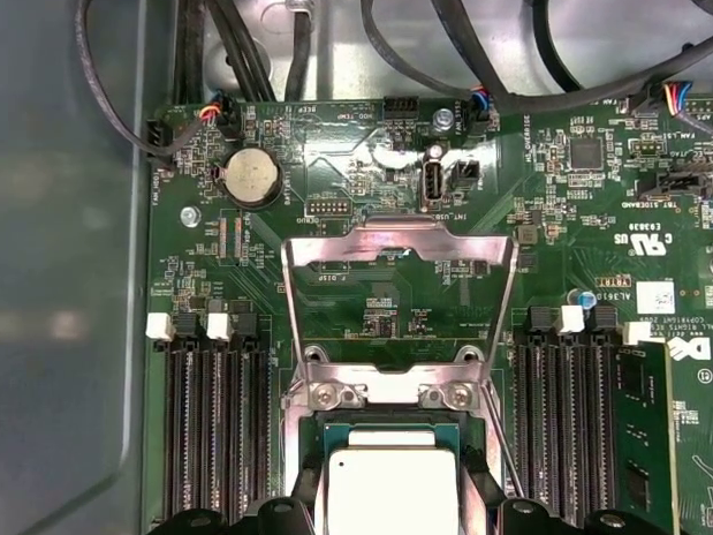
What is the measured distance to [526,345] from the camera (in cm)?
15.8

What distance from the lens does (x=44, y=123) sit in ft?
0.399

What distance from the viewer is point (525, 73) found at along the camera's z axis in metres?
0.185

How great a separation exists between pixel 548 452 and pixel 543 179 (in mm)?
97

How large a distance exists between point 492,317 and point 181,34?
170 mm

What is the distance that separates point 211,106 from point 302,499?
12.4 cm

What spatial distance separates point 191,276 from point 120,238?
2.7 centimetres

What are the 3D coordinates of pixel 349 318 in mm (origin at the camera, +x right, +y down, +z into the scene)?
(-2, 19, 165)

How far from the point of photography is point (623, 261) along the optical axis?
0.163m

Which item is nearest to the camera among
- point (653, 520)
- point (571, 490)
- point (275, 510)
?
point (275, 510)

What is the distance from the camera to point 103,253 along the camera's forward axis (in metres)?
0.148

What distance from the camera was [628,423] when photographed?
0.145 metres

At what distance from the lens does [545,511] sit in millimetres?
104

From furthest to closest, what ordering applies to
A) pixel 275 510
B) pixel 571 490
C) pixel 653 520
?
pixel 571 490 → pixel 653 520 → pixel 275 510

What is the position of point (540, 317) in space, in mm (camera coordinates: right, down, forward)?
(58, 16, 144)

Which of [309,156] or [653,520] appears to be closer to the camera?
[653,520]

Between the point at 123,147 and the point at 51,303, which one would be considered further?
the point at 123,147

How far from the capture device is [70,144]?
0.435 feet

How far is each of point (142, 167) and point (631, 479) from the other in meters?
0.198

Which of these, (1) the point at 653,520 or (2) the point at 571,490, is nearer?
(1) the point at 653,520

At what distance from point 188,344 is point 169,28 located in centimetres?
13.1

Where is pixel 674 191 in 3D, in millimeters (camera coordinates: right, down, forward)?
(114, -27, 162)

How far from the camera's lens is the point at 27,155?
0.115 m
